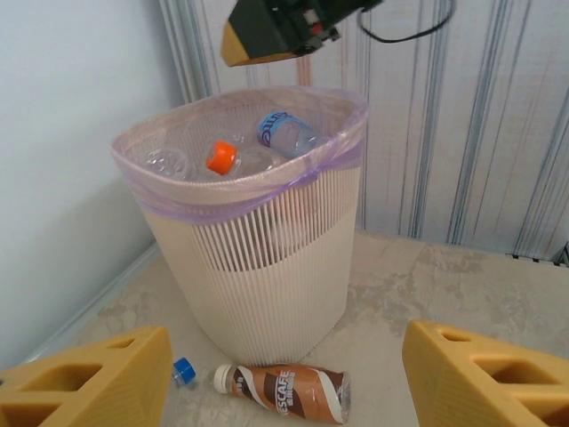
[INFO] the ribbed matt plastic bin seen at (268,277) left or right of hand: Left
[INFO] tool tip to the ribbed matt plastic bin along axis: 22.0 centimetres
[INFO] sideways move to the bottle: 0.2 centimetres to the right
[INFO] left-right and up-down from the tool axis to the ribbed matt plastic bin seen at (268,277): 1.6 centimetres to the left, 14.4 centimetres down
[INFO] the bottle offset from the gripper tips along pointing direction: 18.5 centimetres
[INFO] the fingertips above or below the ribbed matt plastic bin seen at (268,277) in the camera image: Below
